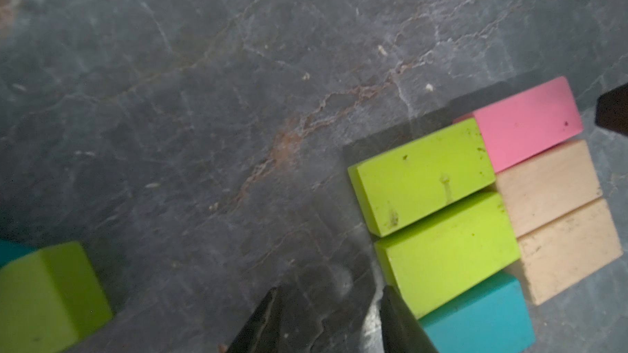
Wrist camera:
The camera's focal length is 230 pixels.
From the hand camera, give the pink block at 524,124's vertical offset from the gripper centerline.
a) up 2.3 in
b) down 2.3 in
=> a
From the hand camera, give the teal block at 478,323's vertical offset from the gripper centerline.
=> Down 0.4 in
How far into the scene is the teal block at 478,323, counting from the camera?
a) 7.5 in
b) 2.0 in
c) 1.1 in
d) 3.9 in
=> d
